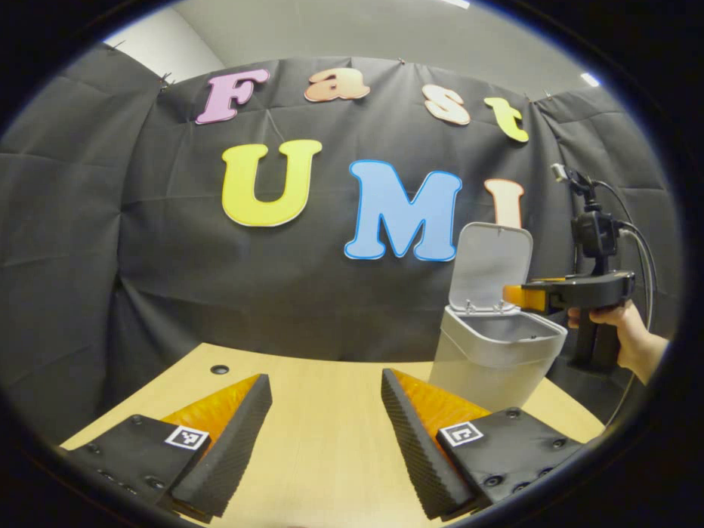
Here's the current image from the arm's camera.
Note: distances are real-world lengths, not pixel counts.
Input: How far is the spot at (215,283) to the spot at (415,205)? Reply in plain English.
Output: Estimated: 59.2 cm.
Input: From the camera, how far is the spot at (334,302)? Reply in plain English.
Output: Estimated at 62.4 cm.
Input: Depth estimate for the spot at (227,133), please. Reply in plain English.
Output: About 56.1 cm from the camera.
